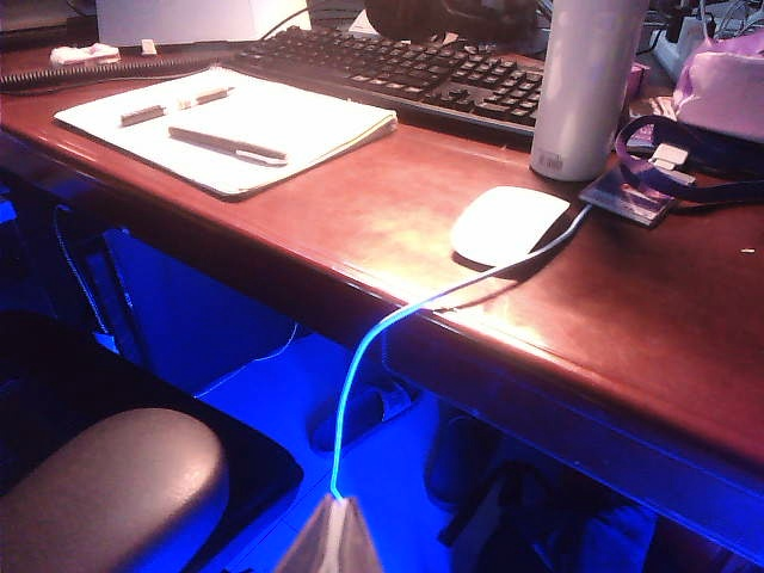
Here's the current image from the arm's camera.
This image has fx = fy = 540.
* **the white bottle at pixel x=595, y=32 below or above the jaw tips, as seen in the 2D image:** above
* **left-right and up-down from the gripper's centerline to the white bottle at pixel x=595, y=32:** right by 6.0 inches, up by 2.0 inches
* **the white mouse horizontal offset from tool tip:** right by 3.4 inches
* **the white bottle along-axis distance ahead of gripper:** 14.8 inches
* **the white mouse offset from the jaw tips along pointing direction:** 11.7 inches
